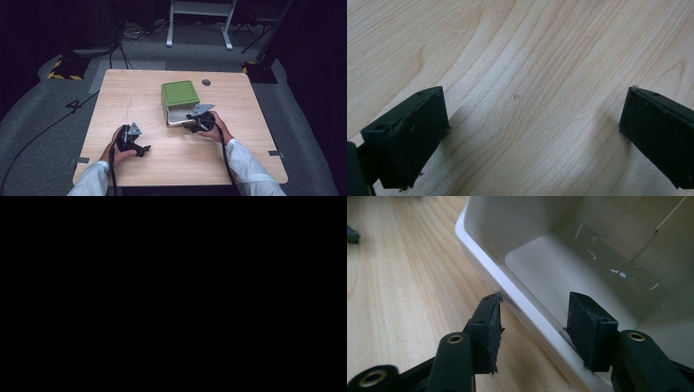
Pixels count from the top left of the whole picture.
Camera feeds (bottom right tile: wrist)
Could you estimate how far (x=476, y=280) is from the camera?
6.67 inches

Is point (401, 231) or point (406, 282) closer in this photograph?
point (406, 282)

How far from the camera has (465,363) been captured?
0.179 feet

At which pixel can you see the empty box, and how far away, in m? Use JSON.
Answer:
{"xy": [560, 261], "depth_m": 0.194}

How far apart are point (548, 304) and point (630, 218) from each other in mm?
128

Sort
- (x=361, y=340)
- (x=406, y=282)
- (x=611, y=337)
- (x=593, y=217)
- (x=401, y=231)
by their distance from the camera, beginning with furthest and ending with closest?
(x=593, y=217) > (x=401, y=231) > (x=406, y=282) > (x=361, y=340) > (x=611, y=337)

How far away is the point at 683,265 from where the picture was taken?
17.2 centimetres

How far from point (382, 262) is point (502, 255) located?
0.11 metres

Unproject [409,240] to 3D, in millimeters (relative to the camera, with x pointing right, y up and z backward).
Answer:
(-116, 56, -185)

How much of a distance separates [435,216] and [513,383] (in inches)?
7.77

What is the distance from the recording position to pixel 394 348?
5.21 inches

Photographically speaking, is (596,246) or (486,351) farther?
(596,246)

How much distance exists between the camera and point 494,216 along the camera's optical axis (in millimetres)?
151

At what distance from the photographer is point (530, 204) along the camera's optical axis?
0.17 metres

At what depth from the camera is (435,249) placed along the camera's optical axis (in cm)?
18.2

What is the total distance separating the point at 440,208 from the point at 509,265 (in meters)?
0.12

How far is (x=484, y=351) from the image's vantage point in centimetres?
7.2

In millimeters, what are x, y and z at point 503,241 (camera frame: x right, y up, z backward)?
(-17, 52, -177)
